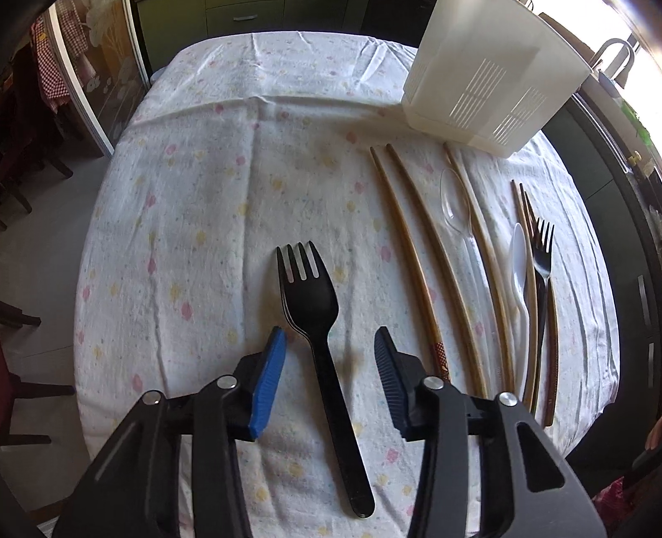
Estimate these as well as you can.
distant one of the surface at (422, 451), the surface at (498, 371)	the surface at (498, 371)
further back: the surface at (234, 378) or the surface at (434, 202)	the surface at (434, 202)
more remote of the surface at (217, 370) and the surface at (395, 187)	the surface at (395, 187)
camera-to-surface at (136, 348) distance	11 centimeters
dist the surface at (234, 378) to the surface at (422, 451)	12 centimeters
